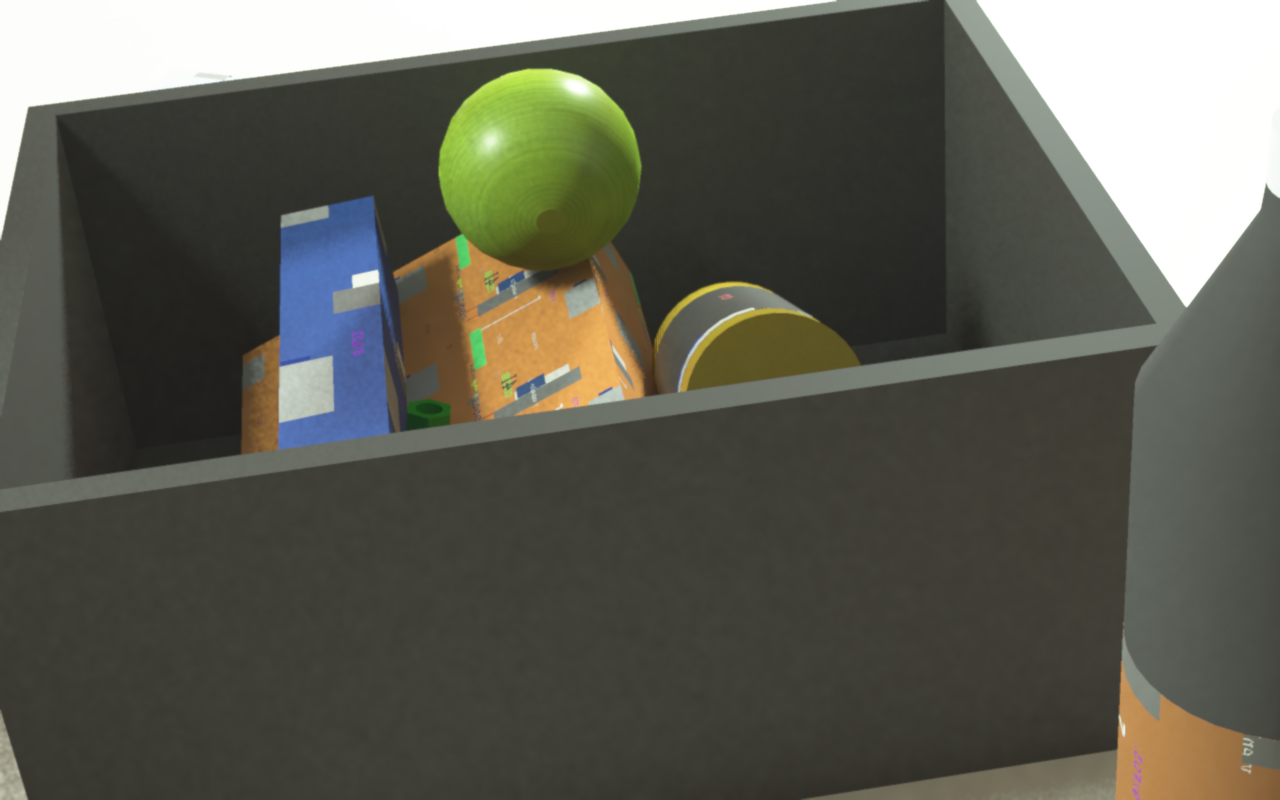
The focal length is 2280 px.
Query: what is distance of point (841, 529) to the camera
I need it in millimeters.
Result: 747 mm
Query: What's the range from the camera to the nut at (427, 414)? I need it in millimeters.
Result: 844 mm
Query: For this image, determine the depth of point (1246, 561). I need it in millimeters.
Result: 564 mm
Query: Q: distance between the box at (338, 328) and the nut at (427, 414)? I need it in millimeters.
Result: 46 mm
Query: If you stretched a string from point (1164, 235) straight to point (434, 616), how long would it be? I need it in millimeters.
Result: 523 mm
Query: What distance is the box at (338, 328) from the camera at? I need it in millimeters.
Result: 846 mm
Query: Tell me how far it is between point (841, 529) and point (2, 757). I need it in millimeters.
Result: 342 mm
